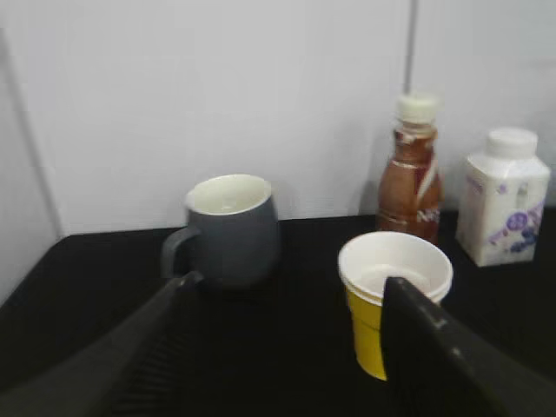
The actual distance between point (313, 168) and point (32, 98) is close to 29.6 centimeters.
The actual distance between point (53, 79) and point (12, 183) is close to 11.0 centimeters.
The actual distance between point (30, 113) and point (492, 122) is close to 47.3 centimeters.
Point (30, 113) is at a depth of 43.9 centimeters.
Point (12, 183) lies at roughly 41.8 centimeters from the camera.
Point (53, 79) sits 42.9 centimeters from the camera.
